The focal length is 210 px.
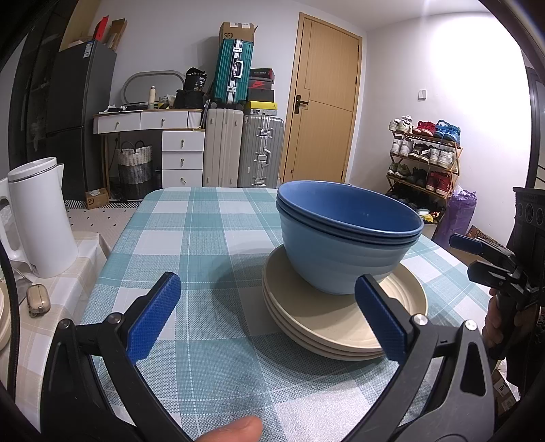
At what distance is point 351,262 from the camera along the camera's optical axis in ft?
0.524

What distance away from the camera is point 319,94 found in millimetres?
2082

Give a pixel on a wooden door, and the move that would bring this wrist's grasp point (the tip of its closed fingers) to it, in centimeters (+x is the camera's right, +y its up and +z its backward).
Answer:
(324, 102), offset (65.9, 132.6, -201.3)

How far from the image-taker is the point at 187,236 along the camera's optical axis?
0.330 metres

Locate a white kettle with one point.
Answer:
(37, 218)

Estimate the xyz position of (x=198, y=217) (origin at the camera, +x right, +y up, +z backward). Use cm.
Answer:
(-13.8, -0.9, -40.2)

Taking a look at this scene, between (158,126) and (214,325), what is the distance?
1.606m

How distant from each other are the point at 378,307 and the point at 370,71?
2.936 metres

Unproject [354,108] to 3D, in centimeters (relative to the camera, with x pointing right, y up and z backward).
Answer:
(110.4, 132.9, -227.7)

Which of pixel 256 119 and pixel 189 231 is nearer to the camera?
pixel 189 231

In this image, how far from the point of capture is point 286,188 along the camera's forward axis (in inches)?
9.27

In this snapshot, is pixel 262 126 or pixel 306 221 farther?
pixel 262 126

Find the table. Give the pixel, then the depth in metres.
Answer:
(191, 238), 0.327 metres

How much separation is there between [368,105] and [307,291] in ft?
8.863

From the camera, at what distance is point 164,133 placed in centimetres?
138.8

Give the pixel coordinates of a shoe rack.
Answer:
(426, 160)

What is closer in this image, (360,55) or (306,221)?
(306,221)

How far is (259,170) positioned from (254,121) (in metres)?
0.419

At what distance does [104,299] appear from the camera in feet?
0.551

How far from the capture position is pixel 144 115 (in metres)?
1.268

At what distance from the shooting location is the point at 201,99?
1445mm
